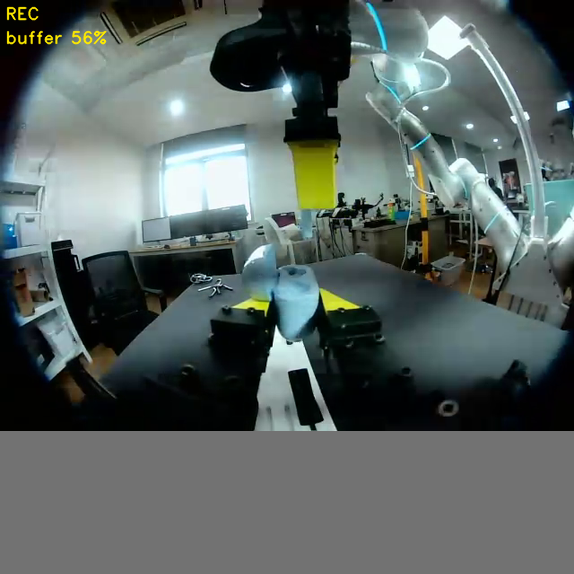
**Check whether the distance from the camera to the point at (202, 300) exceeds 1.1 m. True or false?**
false

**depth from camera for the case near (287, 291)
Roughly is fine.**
The distance between the lens and the case near (287, 291) is 0.1 m.

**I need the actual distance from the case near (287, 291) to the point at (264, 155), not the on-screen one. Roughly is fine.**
The real-world distance between the case near (287, 291) and the point at (264, 155) is approximately 2.9 m.

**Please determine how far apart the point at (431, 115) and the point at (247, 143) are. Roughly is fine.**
The Euclidean distance from the point at (431, 115) to the point at (247, 143) measures 3.3 m.

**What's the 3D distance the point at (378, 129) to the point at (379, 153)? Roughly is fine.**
distance from the point at (378, 129) to the point at (379, 153) is roughly 0.5 m

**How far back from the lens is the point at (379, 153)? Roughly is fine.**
The estimated depth of the point at (379, 153) from the camera is 2.9 m.

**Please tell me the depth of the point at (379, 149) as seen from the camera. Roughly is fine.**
The distance between the lens and the point at (379, 149) is 2.9 m.

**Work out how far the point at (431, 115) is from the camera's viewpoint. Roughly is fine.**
The point at (431, 115) lies at roughly 2.4 m from the camera.

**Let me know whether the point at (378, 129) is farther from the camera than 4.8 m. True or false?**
false

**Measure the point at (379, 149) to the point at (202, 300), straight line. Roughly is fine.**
A straight line from the point at (379, 149) to the point at (202, 300) would be 3.3 m long.

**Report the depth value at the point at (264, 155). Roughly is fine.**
In this image, the depth of the point at (264, 155) is roughly 2.8 m.

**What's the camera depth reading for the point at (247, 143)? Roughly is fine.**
The camera depth at the point at (247, 143) is 2.7 m.

